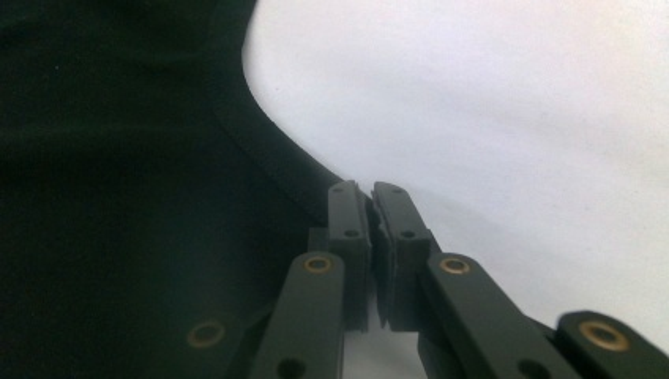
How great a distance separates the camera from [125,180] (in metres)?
0.14

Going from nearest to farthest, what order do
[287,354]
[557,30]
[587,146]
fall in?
[287,354], [587,146], [557,30]

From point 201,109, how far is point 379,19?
0.306 ft

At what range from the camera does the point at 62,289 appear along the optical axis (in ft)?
0.38

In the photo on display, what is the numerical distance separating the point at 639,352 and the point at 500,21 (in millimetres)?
152

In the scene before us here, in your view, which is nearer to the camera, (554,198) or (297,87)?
(554,198)

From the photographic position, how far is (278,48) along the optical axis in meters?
0.16

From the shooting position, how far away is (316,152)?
128mm

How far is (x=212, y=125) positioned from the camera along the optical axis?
0.15 m

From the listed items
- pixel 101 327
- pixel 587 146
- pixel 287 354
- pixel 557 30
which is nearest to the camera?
pixel 287 354

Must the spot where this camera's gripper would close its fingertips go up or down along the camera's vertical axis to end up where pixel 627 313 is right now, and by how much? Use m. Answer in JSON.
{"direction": "down", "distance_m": 0.032}

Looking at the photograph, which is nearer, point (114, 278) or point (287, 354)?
point (287, 354)

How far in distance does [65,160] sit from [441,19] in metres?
0.18

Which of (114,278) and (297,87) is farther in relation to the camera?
(297,87)

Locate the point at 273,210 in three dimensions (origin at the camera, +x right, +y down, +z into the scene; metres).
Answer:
(-0.021, 0.008, 0.122)

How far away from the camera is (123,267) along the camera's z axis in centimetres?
11.8

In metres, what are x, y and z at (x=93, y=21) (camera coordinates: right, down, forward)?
(-0.139, -0.097, 0.197)

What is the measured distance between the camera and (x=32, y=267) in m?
0.12

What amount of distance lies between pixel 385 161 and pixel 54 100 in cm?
17.4

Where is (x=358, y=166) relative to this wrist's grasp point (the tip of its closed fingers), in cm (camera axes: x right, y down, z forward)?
(0.1, -1.5, 2.0)

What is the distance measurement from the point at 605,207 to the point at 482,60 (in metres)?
0.07

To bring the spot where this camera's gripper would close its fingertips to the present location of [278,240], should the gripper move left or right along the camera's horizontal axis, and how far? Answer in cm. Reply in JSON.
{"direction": "left", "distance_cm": 2.7}

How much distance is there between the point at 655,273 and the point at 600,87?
7.6 cm

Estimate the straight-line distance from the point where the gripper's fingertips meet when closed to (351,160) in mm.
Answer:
26

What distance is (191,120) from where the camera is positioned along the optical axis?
15.7 cm

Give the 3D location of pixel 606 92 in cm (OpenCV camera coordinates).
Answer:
(11.2, -3.9, 13.9)

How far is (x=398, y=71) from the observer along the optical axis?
0.483ft
